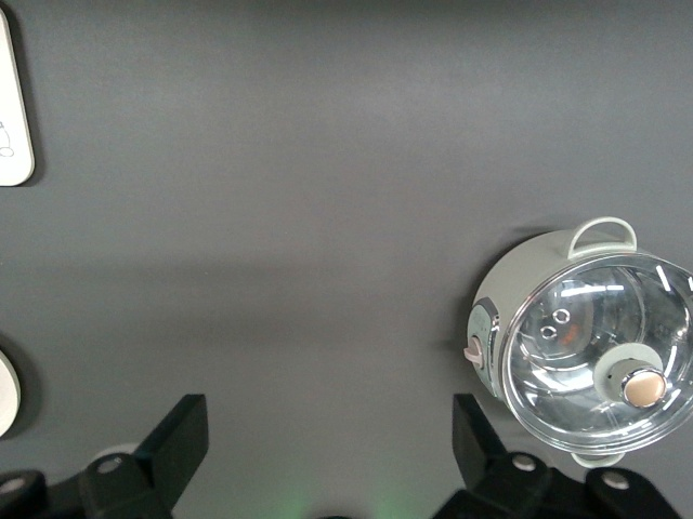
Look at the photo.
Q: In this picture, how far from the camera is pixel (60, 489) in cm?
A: approximately 10.7 cm
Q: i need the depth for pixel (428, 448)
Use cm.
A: approximately 63.1 cm
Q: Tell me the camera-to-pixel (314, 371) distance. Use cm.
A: approximately 60.0 cm
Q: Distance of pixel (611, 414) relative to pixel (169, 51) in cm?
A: approximately 69.2 cm
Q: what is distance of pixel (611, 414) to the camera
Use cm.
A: approximately 50.9 cm
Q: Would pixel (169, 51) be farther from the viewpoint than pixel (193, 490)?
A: no
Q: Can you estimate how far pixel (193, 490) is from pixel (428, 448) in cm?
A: approximately 37.6 cm
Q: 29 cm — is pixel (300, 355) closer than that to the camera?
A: no
